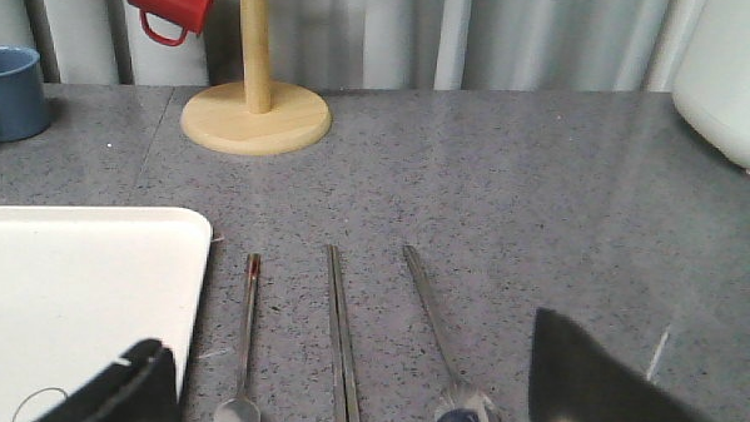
<question>Compute the up-down displacement of the fork at (237, 417) from the gripper's pointing axis in the gripper frame. [cm]</question>
<answer>15 down</answer>
